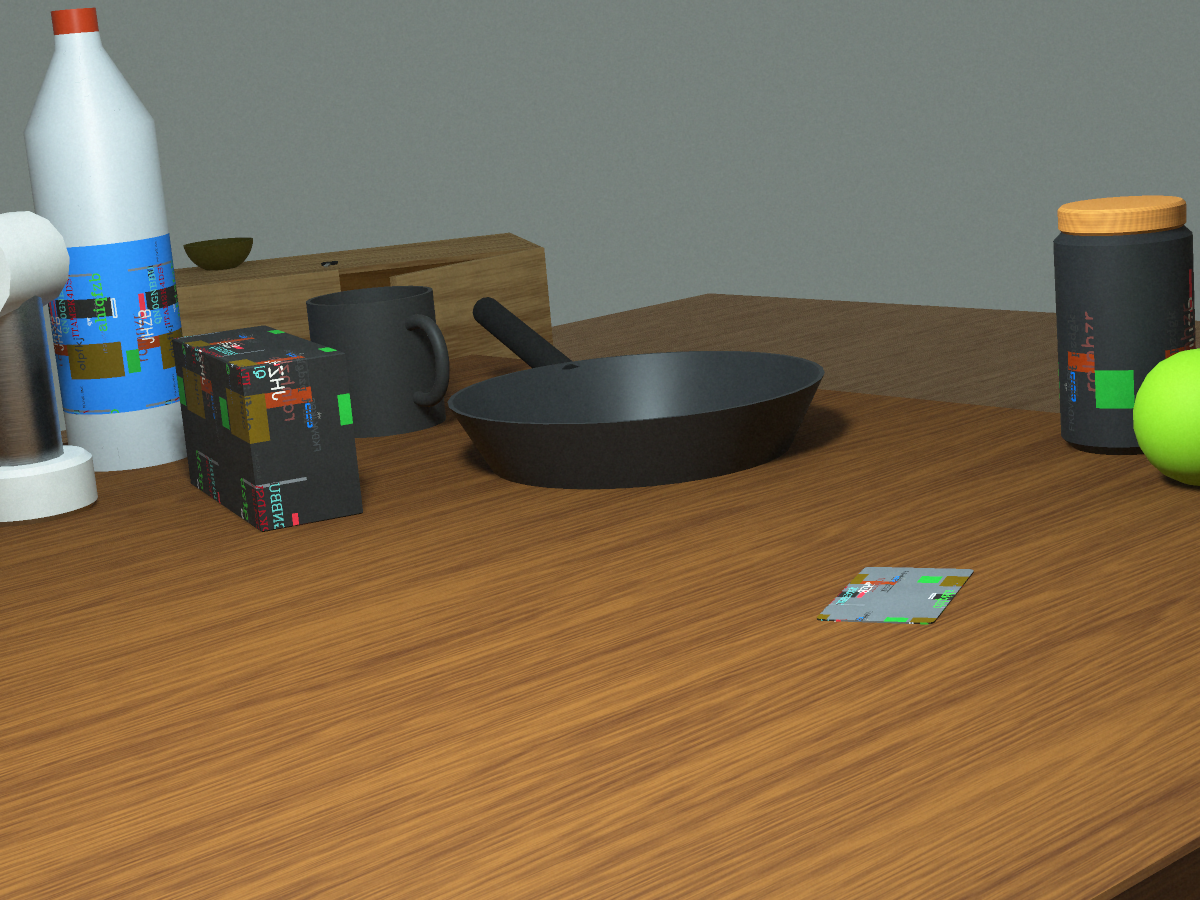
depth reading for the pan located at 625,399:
1.4 m
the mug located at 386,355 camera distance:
1.4 m
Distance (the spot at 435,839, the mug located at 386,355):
0.8 m
